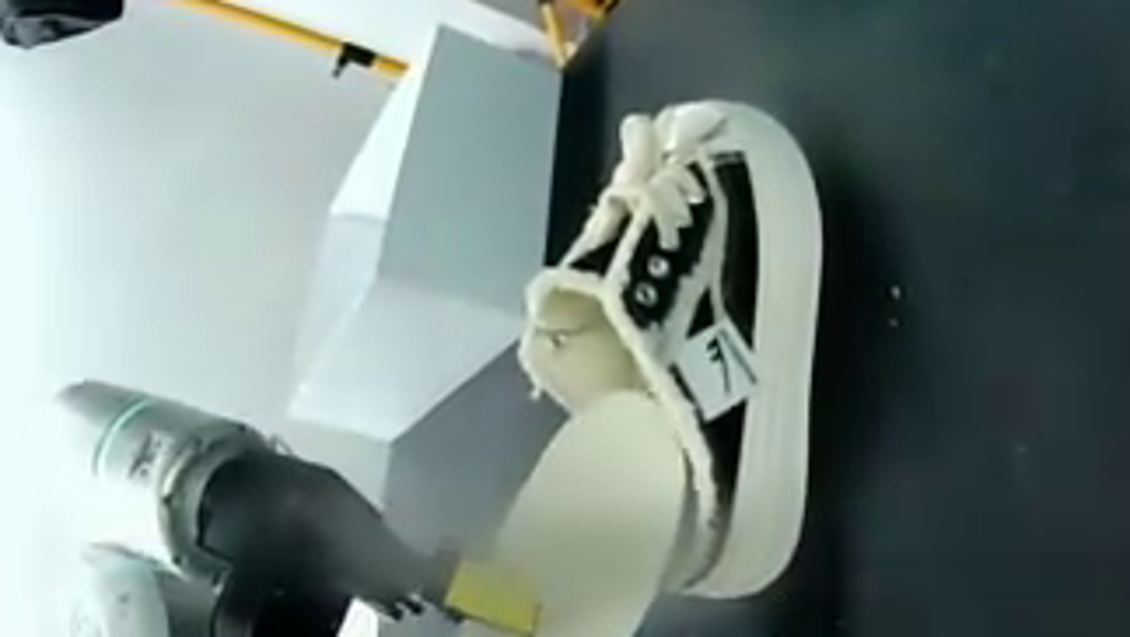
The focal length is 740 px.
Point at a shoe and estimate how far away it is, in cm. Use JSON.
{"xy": [683, 295], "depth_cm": 31.4}
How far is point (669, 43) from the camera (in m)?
0.523
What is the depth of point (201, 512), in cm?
33.2
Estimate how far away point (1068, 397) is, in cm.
23.0
